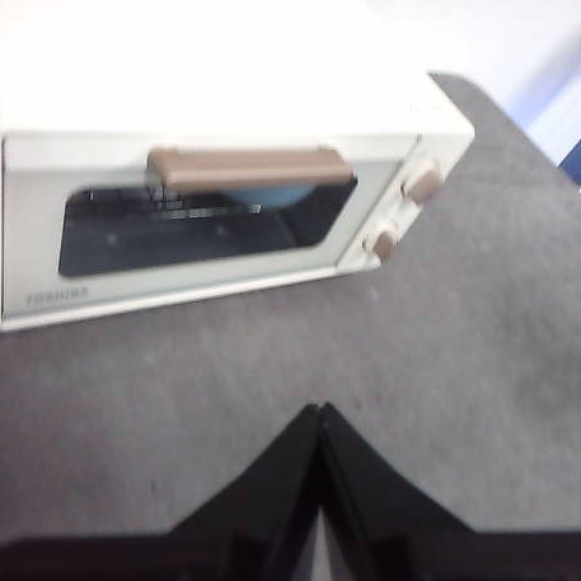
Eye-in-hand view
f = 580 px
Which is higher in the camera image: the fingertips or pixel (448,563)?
The fingertips are higher in the camera image.

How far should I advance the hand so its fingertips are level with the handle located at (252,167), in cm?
The handle located at (252,167): 26 cm.

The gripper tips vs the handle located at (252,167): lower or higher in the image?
The gripper tips are lower in the image.

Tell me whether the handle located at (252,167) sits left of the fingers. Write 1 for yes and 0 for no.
1

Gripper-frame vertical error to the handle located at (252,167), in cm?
You'd move 3 cm up.

